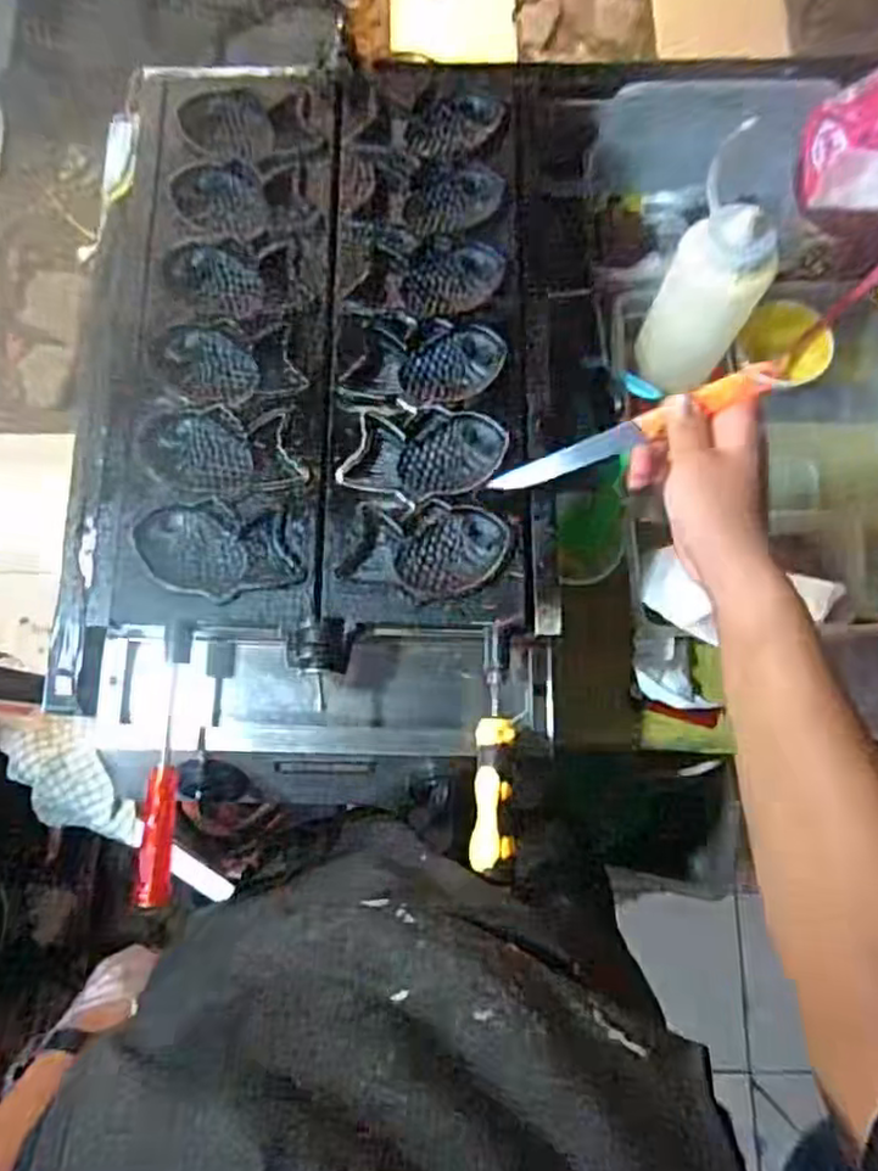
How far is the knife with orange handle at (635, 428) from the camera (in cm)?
53.9
